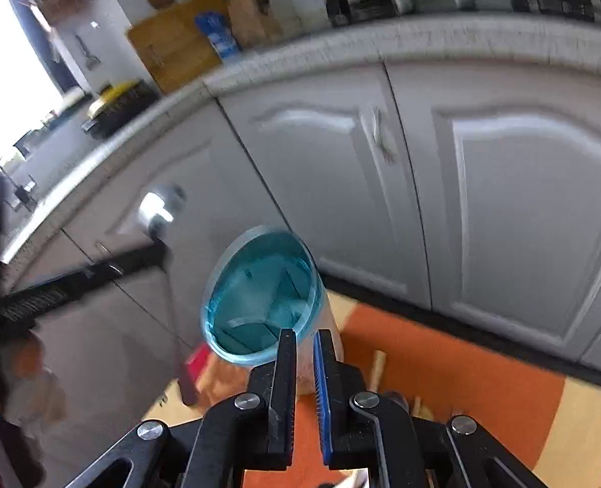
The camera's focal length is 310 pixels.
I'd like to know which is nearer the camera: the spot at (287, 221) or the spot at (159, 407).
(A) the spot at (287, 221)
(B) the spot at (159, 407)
B
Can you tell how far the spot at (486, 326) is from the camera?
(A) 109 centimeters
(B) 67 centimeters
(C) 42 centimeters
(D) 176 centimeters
B
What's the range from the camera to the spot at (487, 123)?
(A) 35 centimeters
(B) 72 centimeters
A
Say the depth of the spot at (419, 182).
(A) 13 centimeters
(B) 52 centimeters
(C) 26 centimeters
B
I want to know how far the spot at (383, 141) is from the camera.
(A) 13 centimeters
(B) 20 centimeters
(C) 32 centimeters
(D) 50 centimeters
D
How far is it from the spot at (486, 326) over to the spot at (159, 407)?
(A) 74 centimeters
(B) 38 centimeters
A
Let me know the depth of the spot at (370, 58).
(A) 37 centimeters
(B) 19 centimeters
A
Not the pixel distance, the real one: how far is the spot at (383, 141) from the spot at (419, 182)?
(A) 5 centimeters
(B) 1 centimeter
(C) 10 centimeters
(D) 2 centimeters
C
